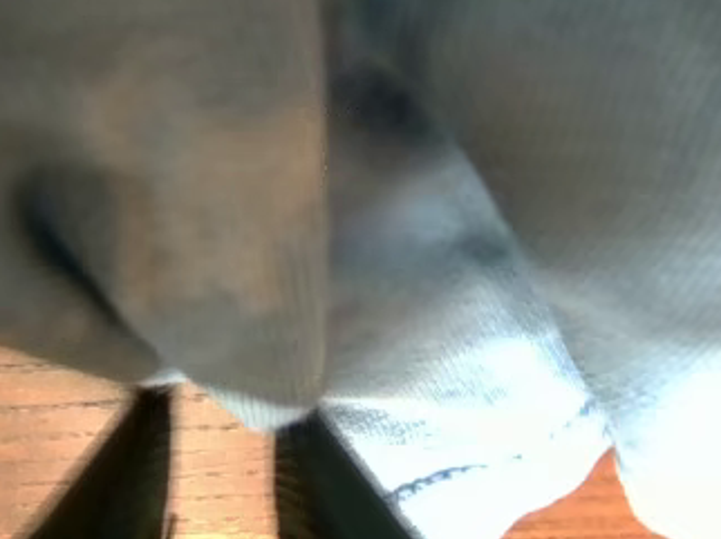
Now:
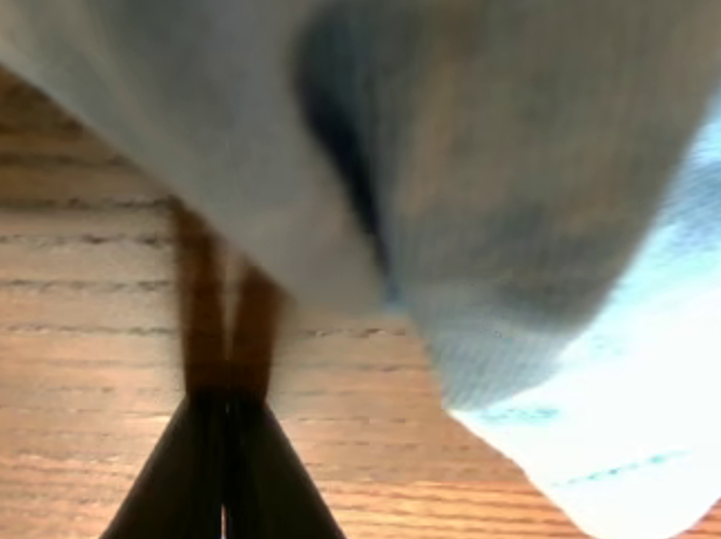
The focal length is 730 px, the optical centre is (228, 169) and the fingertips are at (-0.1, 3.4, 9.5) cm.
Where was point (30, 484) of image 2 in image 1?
out of view
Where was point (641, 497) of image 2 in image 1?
[473, 502]
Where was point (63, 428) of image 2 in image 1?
out of view
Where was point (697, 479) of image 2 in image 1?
[511, 488]
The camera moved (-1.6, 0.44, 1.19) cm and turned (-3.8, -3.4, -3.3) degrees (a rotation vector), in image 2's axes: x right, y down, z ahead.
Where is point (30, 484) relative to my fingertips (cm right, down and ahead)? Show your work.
Match in image 1: out of view, so can't triangulate
Depth by eye ≈ 11.3 cm
Right of the camera = (x − centre x) × depth ÷ focal length = (30 − 228) × 11.3 ÷ 730 = -3.1 cm
Down from the camera = (y − centre y) × depth ÷ focal length = (484 − 169) × 11.3 ÷ 730 = 4.9 cm
Offset = (right, down, depth) − fingertips = (-3.1, 4.9, 11.3) − (-0.1, 3.4, 9.5) = (-3.0, 1.5, 1.8) cm
Between the fingers? no
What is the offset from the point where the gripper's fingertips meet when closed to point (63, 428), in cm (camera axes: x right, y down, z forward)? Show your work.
Match in image 1: out of view, so can't triangulate
Depth by eye ≈ 10.1 cm
Right of the camera = (x − centre x) × depth ÷ focal length = (63 − 228) × 10.1 ÷ 730 = -2.3 cm
Down from the camera = (y − centre y) × depth ÷ focal length = (428 − 169) × 10.1 ÷ 730 = 3.6 cm
Offset = (right, down, depth) − fingertips = (-2.3, 3.6, 10.1) − (-0.1, 3.4, 9.5) = (-2.2, 0.2, 0.6) cm
Between the fingers? maybe
